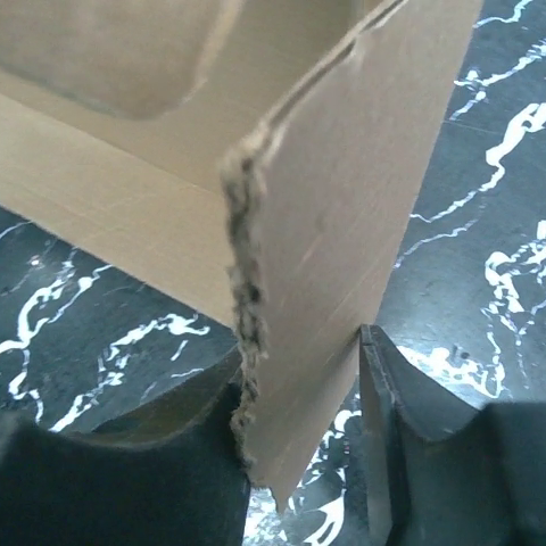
The Euclidean distance from the gripper fingertips to the cardboard @ column 114, row 205 is 17 centimeters.
